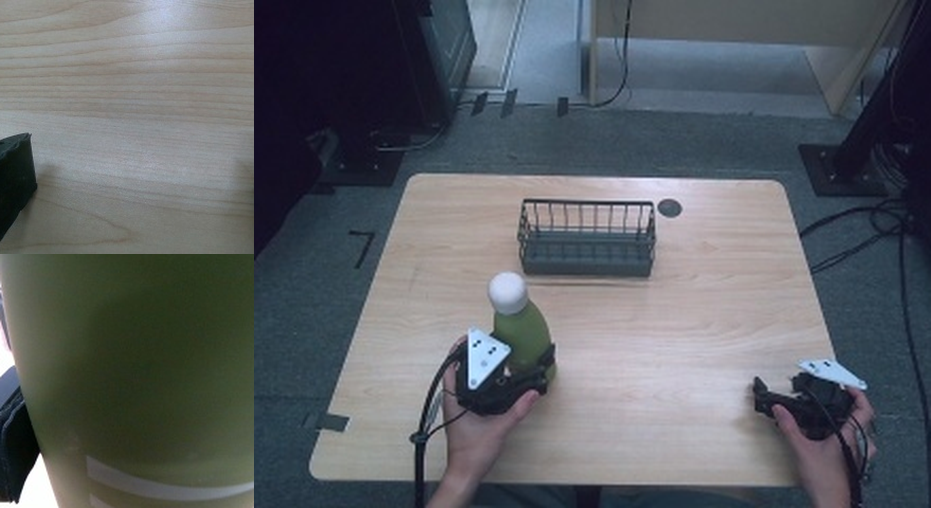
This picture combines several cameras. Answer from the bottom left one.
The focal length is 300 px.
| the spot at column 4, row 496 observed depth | 8cm |
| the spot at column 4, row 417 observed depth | 7cm |
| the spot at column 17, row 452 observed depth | 8cm |
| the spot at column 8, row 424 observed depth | 7cm |
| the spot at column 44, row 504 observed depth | 19cm |
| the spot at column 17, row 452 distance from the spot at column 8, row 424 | 1cm |
